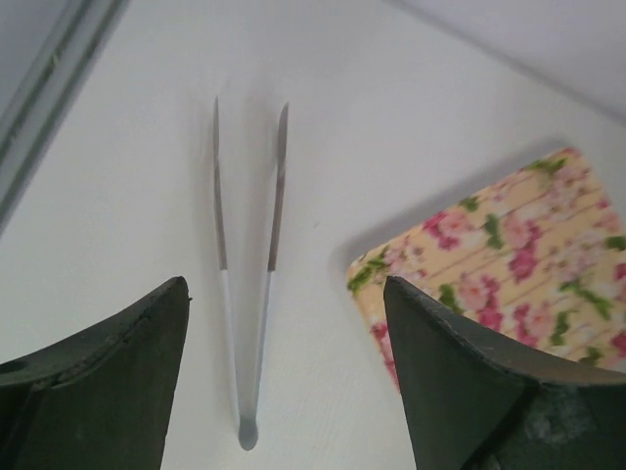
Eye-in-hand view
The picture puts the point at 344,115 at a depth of 411 mm.
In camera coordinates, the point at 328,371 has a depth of 374 mm.
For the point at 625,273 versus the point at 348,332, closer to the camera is the point at 348,332.
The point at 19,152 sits 351 mm from the camera.
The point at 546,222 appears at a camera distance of 443 mm.
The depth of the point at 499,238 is 427 mm.
